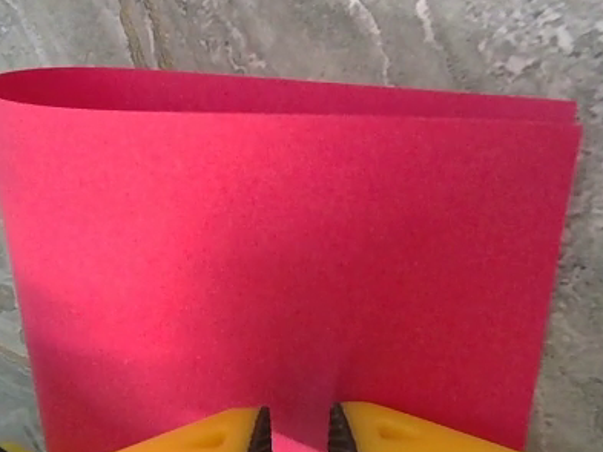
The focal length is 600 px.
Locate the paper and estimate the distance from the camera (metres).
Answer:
(281, 253), 0.083 metres

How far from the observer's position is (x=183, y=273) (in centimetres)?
8.9

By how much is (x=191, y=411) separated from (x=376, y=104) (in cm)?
5.7

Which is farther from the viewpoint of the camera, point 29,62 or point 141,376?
point 29,62

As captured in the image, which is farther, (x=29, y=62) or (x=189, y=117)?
(x=29, y=62)

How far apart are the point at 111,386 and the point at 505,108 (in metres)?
0.076

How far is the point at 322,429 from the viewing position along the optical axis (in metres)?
0.092

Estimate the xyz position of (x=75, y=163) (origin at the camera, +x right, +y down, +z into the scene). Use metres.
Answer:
(-0.034, -0.009, 0.089)

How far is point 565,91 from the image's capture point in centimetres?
7.1

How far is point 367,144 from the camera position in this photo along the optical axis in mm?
75

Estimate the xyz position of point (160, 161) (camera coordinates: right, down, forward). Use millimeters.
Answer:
(-20, -9, 84)

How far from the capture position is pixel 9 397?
0.146 m

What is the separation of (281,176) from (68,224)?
0.123 feet

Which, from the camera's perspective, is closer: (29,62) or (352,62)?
(352,62)

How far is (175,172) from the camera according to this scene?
3.29 inches

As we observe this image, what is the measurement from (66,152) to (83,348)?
0.111 feet

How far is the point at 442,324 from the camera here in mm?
80

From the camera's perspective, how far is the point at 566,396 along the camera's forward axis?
0.077 m
